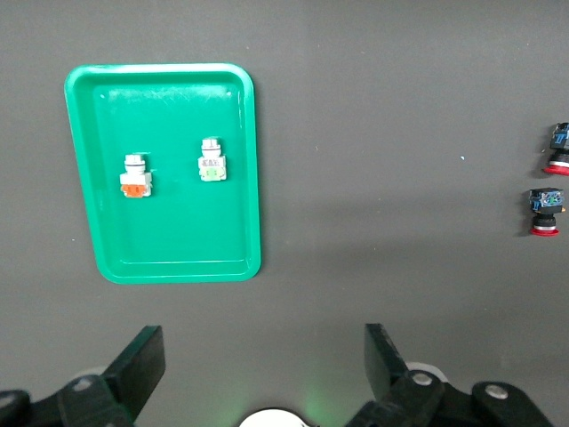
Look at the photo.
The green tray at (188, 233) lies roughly 433 mm from the fingertips.
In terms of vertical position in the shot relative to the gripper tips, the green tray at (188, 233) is further up.
